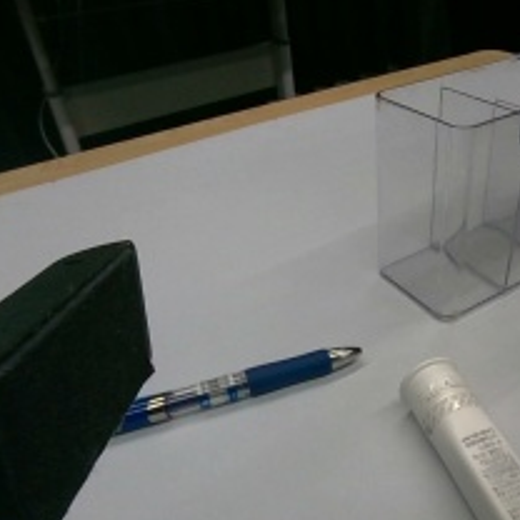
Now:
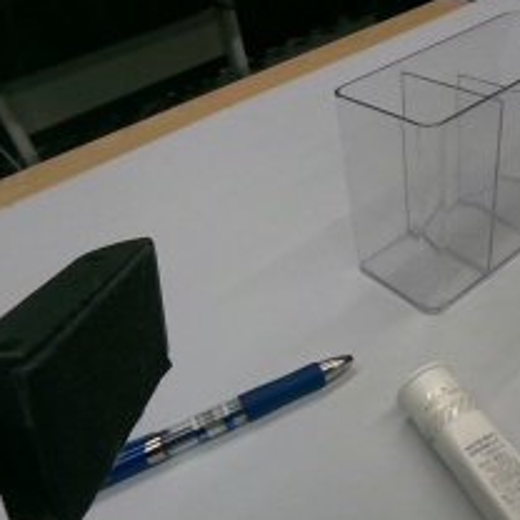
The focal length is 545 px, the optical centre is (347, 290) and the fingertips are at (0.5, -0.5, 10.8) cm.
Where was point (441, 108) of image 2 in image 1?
[477, 116]
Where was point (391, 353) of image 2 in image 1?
[399, 352]
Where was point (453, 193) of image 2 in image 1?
[477, 219]
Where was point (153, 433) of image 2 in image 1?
[157, 394]
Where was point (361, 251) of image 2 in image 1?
[382, 257]
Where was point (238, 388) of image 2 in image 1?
[245, 364]
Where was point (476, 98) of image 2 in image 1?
[512, 111]
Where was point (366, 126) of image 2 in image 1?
[402, 127]
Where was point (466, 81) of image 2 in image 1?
[502, 103]
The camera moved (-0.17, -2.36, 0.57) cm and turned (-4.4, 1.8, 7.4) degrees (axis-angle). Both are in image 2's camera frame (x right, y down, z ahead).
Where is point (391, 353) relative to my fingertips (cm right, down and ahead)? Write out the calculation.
In image 1: (399, 352)
Lens distortion: small
Without the rotation = (399, 352) rotated by (4.4, -1.8, -7.4) degrees = (386, 304)
Shift in y = 304 − 353 = -49 px
Pixels from centre = 304 − 290 = 14 px
Depth = (focal length × move down − pixels from centre × move ahead) / shift = (545 × (-2.36) − 14 × 0.57) / (-49) = (-1286.2 − 7.98) / (-49) = -1294.18 / (-49) = 26.4 cm
Right of the camera = (x − centre x) × depth / focal length = (391 − 347) × 26.4 / 545 = 2.1 cm
Down from the camera = (y − centre y) × depth / focal length = (353 − 290) × 26.4 / 545 = 3.1 cm
From the fingertips = (right, down, depth) − fingertips = (2.1, 3.1, 26.4) − (0.5, -0.5, 10.8) = (1.6, 3.6, 15.6) cm
Would closing now pinch that exact spot? no
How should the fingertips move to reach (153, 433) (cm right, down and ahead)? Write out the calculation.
In image 1: (157, 394)
Lens distortion: small
Without the rotation = (157, 394) rotated by (4.4, -1.8, -7.4) degrees = (153, 377)
Shift in y = 377 − 433 = -56 px
Pixels from centre = 377 − 290 = 87 px
Depth = (focal length × move down − pixels from centre × move ahead) / shift = (545 × (-2.36) − 87 × 0.57) / (-56) = (-1286.2 − 49.59) / (-56) = -1335.79 / (-56) = 23.9 cm
Right of the camera = (x − centre x) × depth / focal length = (153 − 347) × 23.9 / 545 = -8.5 cm
Down from the camera = (y − centre y) × depth / focal length = (433 − 290) × 23.9 / 545 = 6.3 cm
From the fingertips = (right, down, depth) − fingertips = (-8.5, 6.3, 23.9) − (0.5, -0.5, 10.8) = (-9.0, 6.8, 13.1) cm
Would closing now pinch that exact spot? no
